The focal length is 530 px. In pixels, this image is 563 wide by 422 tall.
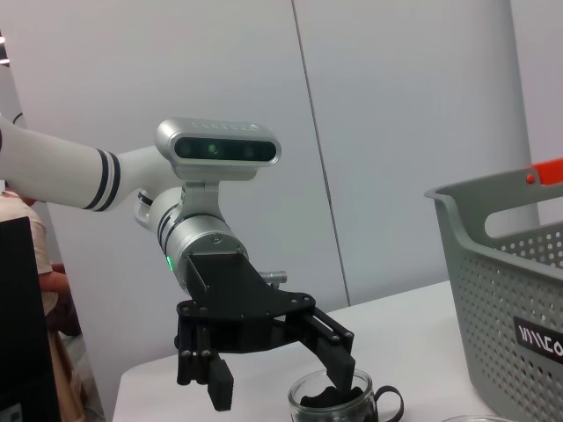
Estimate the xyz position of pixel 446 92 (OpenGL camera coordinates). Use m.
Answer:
(0.252, 0.190, -0.848)

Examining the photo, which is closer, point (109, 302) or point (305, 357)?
point (305, 357)

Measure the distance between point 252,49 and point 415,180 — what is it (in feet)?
1.07

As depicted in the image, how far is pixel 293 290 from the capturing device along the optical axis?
837mm

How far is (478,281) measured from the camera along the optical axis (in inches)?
16.74

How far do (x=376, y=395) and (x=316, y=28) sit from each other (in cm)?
54.4

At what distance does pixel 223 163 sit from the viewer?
0.41 meters

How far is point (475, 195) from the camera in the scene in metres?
0.53

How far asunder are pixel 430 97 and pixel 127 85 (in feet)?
1.51

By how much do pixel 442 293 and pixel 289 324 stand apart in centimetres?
47.8

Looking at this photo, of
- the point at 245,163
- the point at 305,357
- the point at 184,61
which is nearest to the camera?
the point at 245,163

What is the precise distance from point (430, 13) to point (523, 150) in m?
0.27

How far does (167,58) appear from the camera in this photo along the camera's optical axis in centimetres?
76.2

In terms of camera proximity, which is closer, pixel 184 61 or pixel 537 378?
pixel 537 378

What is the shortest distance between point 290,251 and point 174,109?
0.28 metres

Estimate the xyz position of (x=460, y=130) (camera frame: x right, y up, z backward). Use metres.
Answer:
(0.279, 0.132, -0.860)

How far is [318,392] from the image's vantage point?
492mm

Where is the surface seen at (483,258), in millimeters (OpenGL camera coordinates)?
(147, -34, -400)

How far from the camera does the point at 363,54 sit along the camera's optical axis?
81.6cm

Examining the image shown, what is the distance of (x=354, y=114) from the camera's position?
0.82m

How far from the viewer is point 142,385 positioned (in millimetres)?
676

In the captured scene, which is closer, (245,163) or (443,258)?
(245,163)

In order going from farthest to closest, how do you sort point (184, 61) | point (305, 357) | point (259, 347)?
point (184, 61)
point (305, 357)
point (259, 347)
